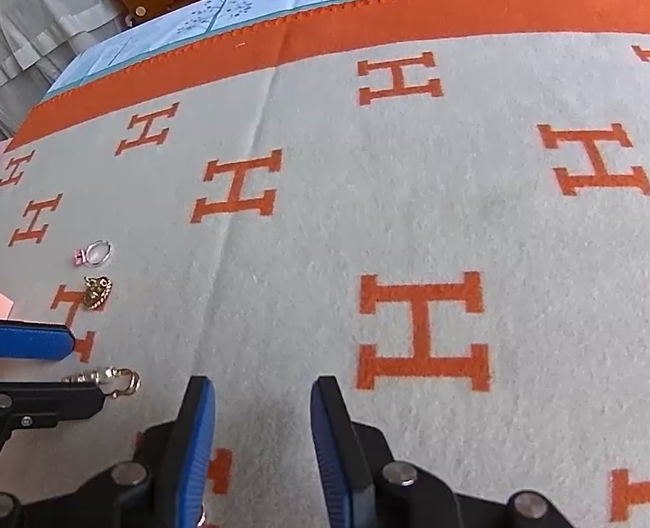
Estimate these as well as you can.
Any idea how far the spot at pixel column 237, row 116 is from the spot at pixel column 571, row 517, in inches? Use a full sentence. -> Taking depth into account, the spot at pixel column 237, row 116 and the spot at pixel column 571, row 517 are 10 in apart.
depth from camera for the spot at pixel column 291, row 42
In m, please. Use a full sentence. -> The spot at pixel column 291, row 42 has a depth from the camera of 0.29 m.
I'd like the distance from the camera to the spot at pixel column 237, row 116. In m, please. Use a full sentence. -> Relative to the camera, the spot at pixel column 237, row 116 sits at a depth of 0.25 m.
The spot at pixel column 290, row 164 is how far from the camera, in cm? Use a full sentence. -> The spot at pixel column 290, row 164 sits 22 cm from the camera.
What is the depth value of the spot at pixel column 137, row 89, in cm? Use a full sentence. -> The spot at pixel column 137, row 89 has a depth from the camera of 33 cm.
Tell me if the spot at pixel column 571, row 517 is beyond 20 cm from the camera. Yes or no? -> no
